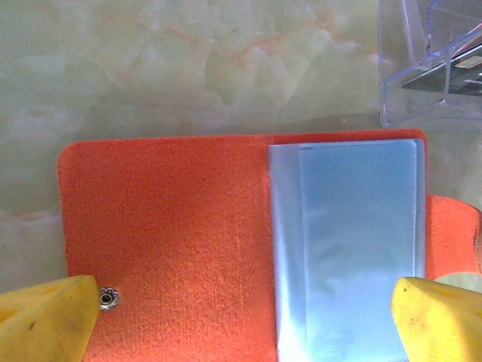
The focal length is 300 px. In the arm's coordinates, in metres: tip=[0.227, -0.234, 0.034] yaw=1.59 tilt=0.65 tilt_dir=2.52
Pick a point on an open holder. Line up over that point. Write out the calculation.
Open holder: pixel (174, 241)
Where the gripper would land: (226, 260)
Offset right in the picture ≈ -0.019 m
Offset up in the picture ≈ 0.008 m
Picture right, in the arm's axes = (cos(yaw), sin(yaw)) = (cos(1.59), sin(1.59)) = (-0.019, 1.000)
Picture up, in the arm's axes = (-sin(yaw), cos(yaw)) = (-1.000, -0.019)
Move = offset right × picture right + offset up × picture up = -0.019 × (-0.019, 1.000) + 0.008 × (-1.000, -0.019) = (-0.008, -0.019) m
Goal = tip + move = (0.227, -0.234) + (-0.008, -0.019) = (0.219, -0.253) m
Length of the move = √((-0.008)² + (-0.019)²) = 0.021 m
Lined up already (within 0.02 m)? 0.021 ≥ 0.02, so no
